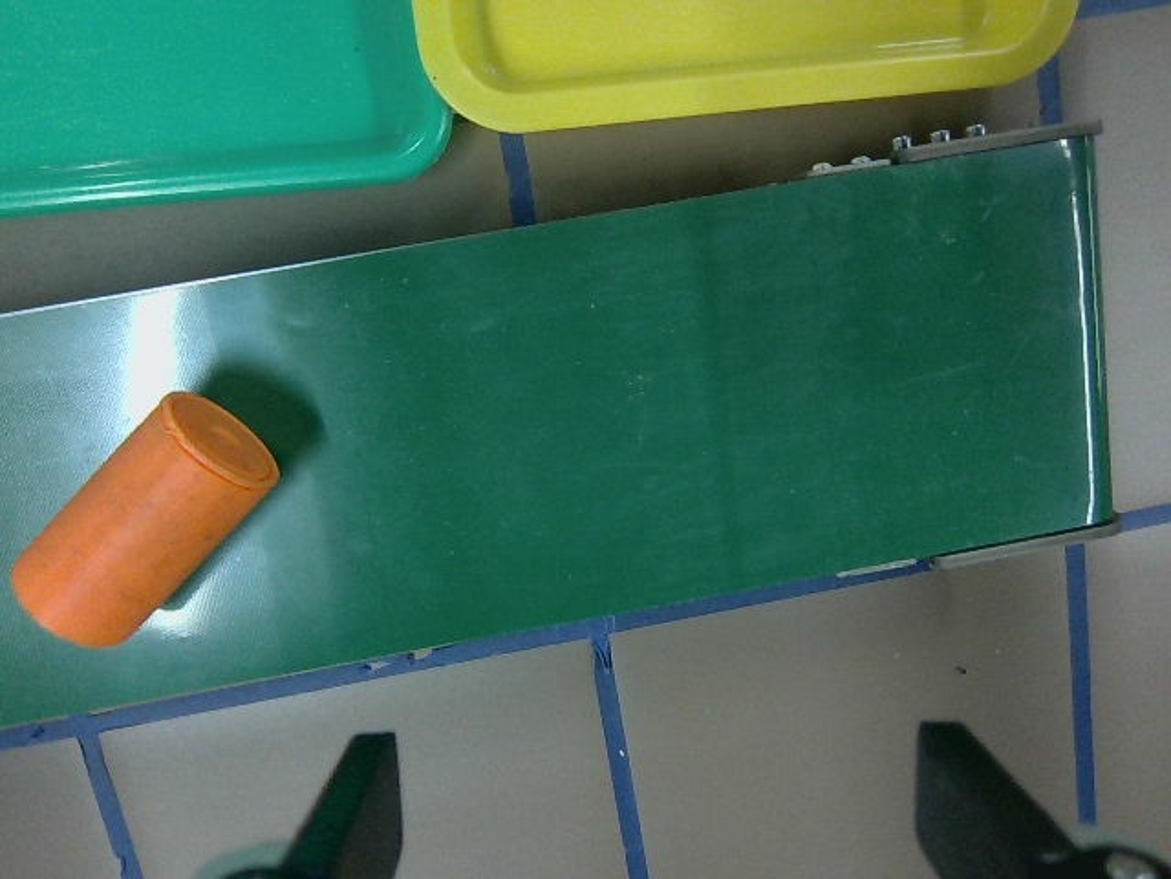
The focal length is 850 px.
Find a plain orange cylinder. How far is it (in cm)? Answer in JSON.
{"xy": [193, 471], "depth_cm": 27.9}
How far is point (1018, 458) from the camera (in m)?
0.329
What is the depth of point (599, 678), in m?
0.407
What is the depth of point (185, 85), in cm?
34.4
